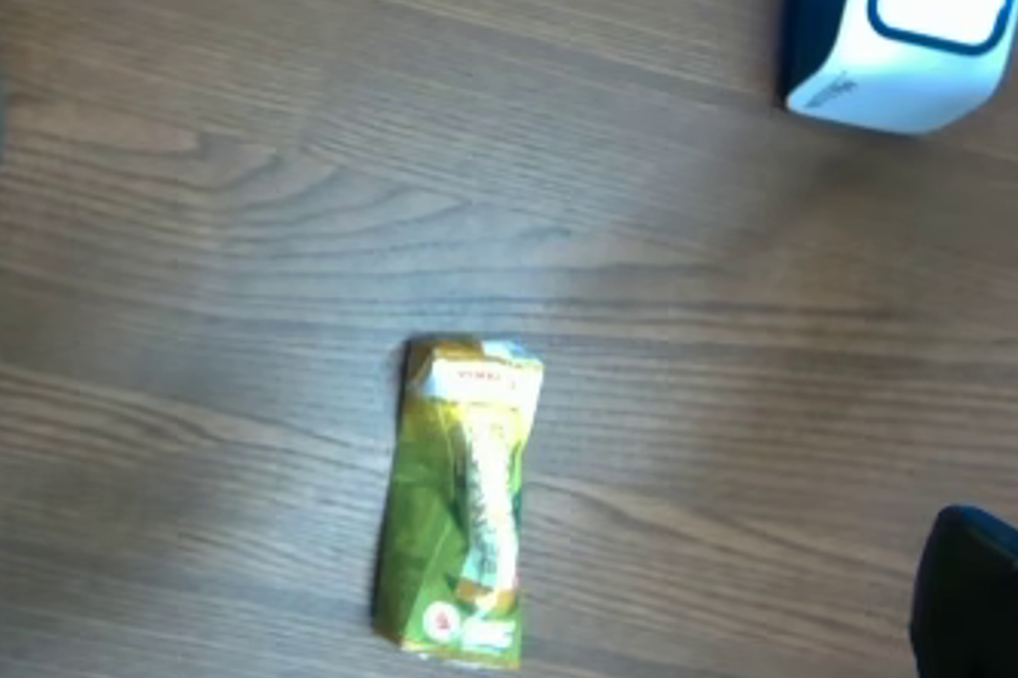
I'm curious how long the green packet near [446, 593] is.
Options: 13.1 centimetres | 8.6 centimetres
13.1 centimetres
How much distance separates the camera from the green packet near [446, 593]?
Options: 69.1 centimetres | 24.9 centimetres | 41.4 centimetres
41.4 centimetres
